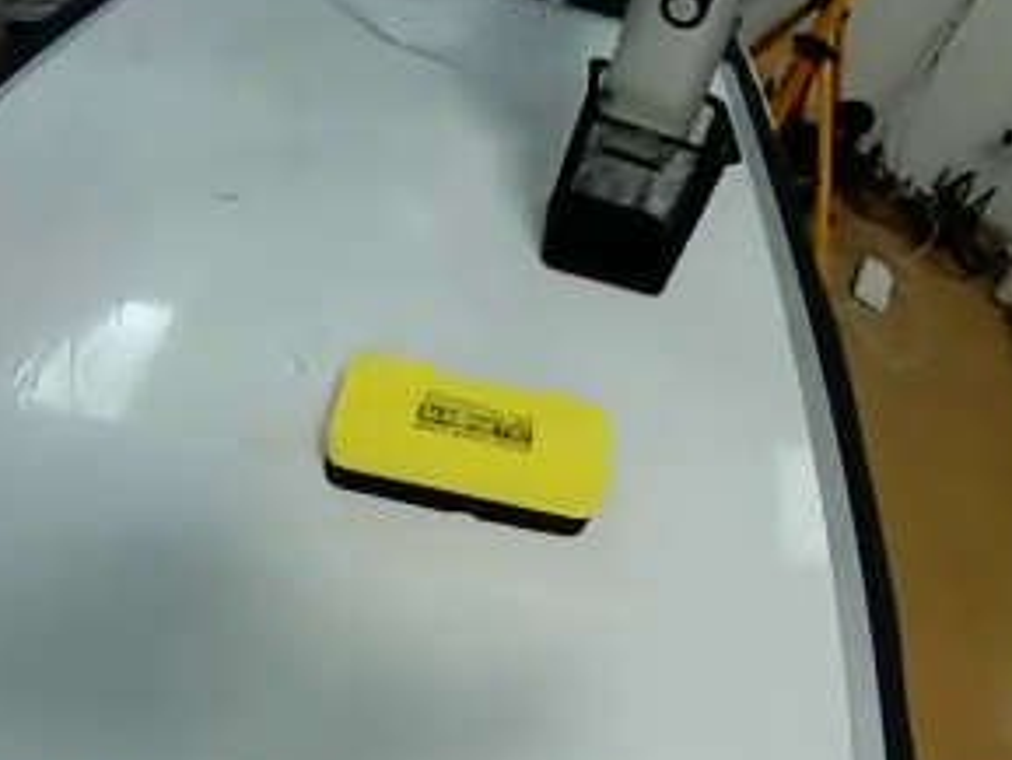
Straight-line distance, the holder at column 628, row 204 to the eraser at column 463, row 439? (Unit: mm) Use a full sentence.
distance from the holder to the eraser is roughly 161 millimetres

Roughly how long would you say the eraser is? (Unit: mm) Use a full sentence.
The physical length of the eraser comes to roughly 111 millimetres.

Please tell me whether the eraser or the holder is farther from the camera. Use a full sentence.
Of the eraser and the holder, the one farther from the camera is the holder.

